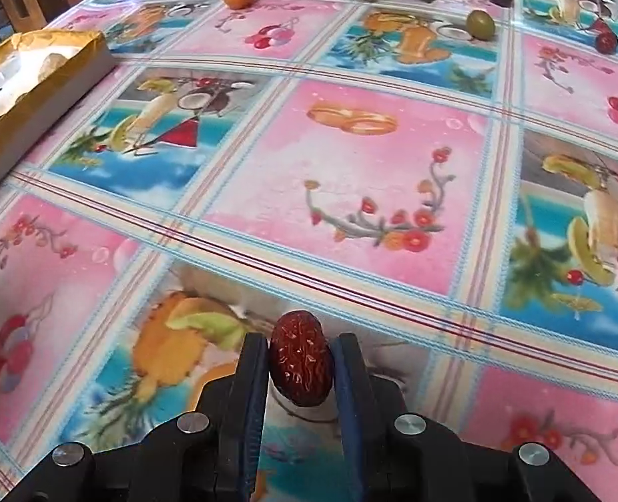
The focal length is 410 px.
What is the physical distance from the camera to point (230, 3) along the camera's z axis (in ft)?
1.144

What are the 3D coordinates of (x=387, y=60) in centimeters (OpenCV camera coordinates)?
(5.7, -13.5, 26.6)

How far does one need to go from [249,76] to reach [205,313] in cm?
18.0

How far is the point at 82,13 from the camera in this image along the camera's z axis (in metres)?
0.453

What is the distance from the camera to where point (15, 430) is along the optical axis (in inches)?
5.43

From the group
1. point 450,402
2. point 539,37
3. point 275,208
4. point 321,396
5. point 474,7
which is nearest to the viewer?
point 321,396

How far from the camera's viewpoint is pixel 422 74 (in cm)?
25.3

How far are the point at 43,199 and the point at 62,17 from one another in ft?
1.376

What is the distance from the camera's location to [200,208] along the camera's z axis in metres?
0.203

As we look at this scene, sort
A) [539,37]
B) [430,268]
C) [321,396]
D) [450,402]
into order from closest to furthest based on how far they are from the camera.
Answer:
[321,396], [450,402], [430,268], [539,37]

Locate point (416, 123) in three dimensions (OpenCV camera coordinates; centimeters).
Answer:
(6.2, -7.3, 22.3)

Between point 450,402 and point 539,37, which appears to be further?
point 539,37

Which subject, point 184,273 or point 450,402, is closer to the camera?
point 450,402

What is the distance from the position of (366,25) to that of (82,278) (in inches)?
11.29

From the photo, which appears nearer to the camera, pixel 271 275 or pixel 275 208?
pixel 271 275

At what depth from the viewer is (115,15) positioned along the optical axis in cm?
41.5

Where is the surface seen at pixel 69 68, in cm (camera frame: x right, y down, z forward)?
(-19.1, -14.6, 26.5)

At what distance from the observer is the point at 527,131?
0.212 metres

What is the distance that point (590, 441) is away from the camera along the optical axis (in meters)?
0.117

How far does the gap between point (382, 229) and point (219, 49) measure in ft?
0.726

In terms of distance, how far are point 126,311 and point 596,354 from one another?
0.206 metres

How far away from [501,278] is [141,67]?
31.3cm

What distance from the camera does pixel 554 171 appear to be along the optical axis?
193 mm
